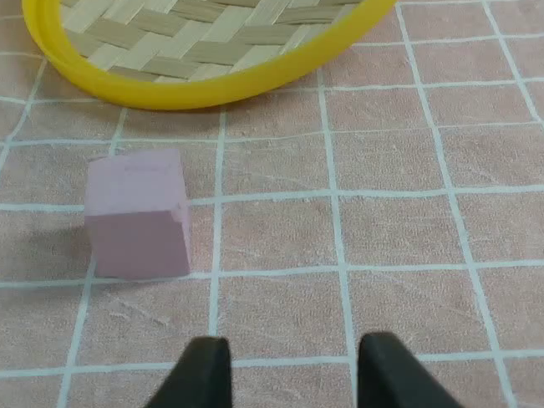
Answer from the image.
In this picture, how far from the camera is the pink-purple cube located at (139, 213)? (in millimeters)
260 mm, roughly.
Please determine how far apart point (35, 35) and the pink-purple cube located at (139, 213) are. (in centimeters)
They're about 17.5 cm apart.
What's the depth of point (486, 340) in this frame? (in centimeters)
I'd say 25.5 cm.
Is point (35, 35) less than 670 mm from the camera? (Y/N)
Y
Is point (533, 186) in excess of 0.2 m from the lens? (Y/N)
Y
